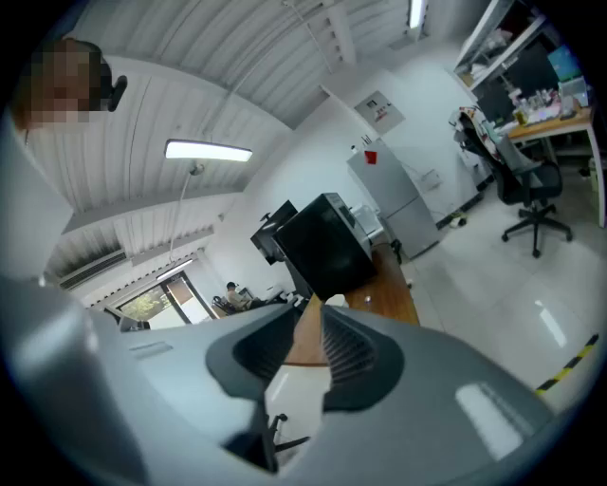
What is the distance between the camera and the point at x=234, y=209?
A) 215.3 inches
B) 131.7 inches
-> B
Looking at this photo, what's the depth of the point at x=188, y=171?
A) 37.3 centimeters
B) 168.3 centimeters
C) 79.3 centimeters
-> B
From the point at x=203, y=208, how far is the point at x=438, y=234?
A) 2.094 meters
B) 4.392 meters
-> B
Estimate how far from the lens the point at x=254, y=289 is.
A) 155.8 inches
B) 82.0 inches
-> A
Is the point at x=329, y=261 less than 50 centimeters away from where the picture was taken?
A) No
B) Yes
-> A
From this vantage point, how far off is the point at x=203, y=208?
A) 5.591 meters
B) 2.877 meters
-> B
